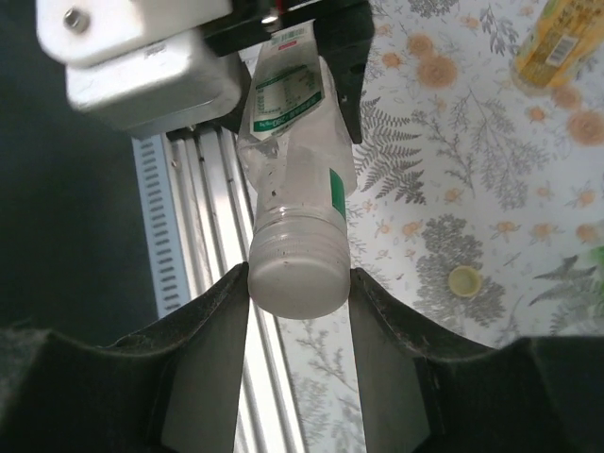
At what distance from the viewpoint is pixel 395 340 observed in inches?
3.01

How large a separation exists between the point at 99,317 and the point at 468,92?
505mm

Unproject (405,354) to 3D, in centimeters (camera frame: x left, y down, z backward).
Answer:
(-1.9, 2.4, -6.8)

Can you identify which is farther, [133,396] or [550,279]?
[550,279]

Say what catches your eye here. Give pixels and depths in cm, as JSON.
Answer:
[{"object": "white cap", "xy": [294, 274], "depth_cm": 13.1}, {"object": "pale yellow-green cap", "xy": [463, 280], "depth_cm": 38.1}]

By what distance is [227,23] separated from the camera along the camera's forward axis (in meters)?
0.087

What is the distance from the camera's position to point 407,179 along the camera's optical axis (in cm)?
41.5

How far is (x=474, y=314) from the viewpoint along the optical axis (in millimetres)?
372

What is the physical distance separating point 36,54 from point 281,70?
532 mm

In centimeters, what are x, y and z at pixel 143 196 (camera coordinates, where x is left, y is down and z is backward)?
(19.9, -3.5, -46.1)

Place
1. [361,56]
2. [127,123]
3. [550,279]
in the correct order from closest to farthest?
[127,123] < [361,56] < [550,279]

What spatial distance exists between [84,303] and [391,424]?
46.0 centimetres

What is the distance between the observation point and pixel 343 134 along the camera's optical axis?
0.624ft

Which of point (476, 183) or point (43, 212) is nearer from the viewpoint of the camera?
point (476, 183)

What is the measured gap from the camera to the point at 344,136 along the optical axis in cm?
19.1

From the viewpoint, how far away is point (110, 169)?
1.565 feet

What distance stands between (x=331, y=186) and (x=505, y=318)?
0.299m

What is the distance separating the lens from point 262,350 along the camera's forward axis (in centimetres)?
39.7
